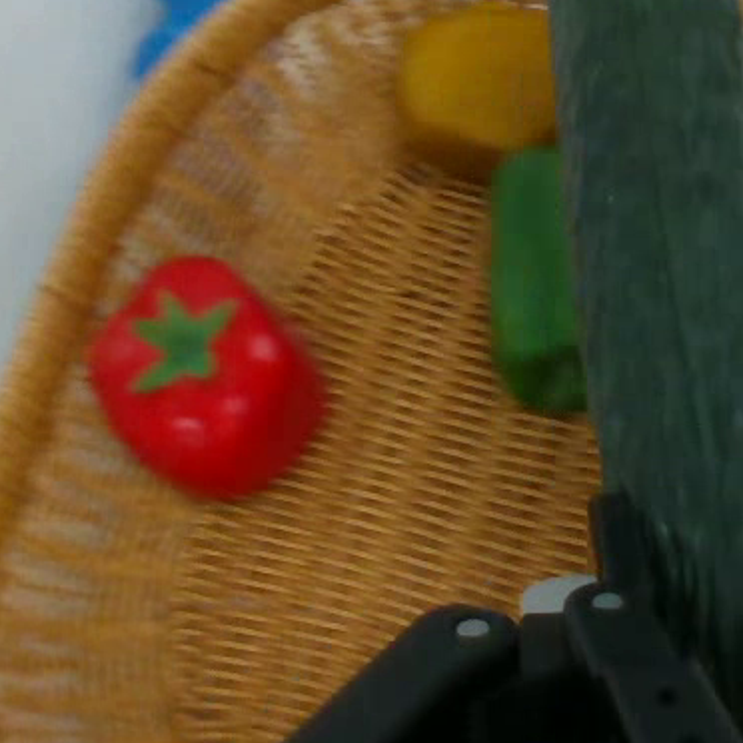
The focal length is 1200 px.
width of the red tomato in scene (centimetres) = 7.5
distance from camera to the red tomato (centimetres) = 38.4
